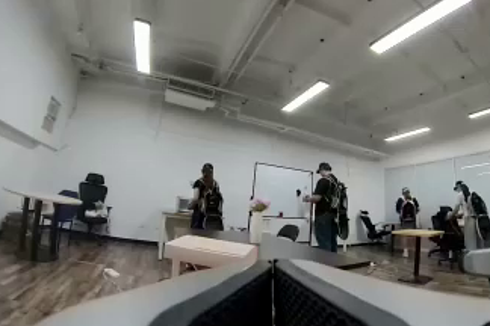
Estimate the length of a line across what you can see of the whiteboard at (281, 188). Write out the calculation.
Physical size ≈ 82.8 cm
Edges: (279, 215), (284, 168)
Size in pixels = sqrt((284 - 279)^2 + (215 - 168)^2) = 47 px
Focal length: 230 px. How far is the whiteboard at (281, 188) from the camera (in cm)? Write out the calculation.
Distance = focal length * physical size / size in pixels = 230 * 82.8 / 47 = 405.2 cm
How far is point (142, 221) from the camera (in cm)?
394.4
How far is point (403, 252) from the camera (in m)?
4.87
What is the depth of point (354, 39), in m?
3.51
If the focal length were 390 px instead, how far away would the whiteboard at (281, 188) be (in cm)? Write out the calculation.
Distance = focal length * physical size / size in pixels = 390 * 82.8 / 47 = 687.1 cm
